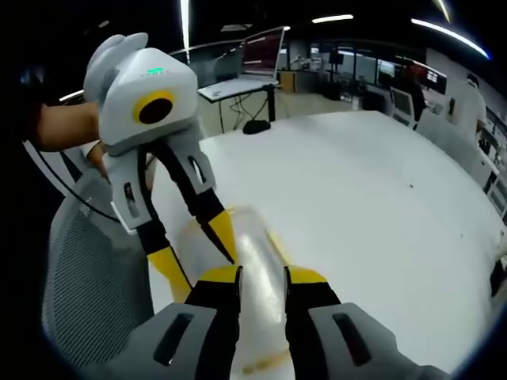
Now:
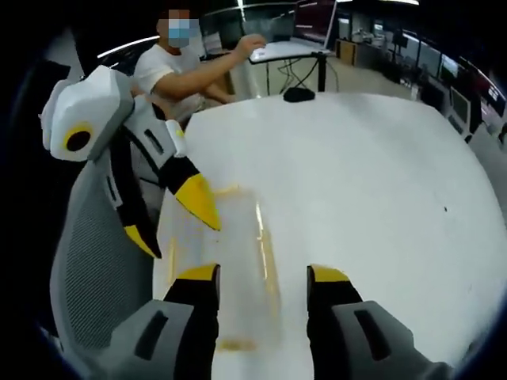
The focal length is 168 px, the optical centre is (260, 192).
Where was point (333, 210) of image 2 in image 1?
[319, 213]
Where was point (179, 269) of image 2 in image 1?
hidden
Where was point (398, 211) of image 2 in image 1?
[372, 198]
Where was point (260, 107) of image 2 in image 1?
[224, 142]
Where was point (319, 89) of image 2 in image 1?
[270, 119]
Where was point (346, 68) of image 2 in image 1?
[289, 96]
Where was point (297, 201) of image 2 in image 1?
[284, 213]
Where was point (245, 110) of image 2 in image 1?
[211, 147]
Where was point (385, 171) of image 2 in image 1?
[350, 171]
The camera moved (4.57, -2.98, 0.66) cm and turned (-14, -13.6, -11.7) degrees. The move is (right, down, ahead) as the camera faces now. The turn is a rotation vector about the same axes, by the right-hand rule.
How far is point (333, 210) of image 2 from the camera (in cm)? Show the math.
Match in image 1: (319, 213)
Lens distortion: too large to triangulate
Depth ≈ 23.8 cm
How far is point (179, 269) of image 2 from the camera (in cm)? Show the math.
Match in image 1: hidden, so can't triangulate
Depth ≈ 21.7 cm
